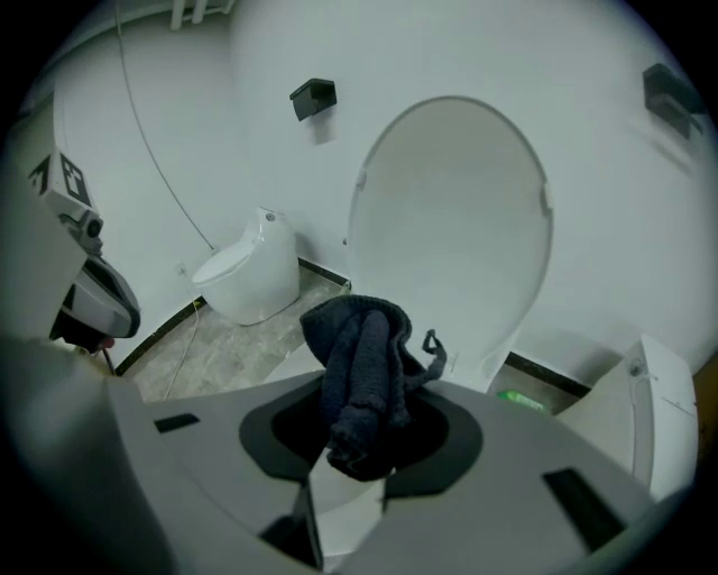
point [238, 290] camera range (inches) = 31.4
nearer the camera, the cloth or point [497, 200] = cloth
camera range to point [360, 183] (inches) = 10.9
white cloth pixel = no white cloth in view
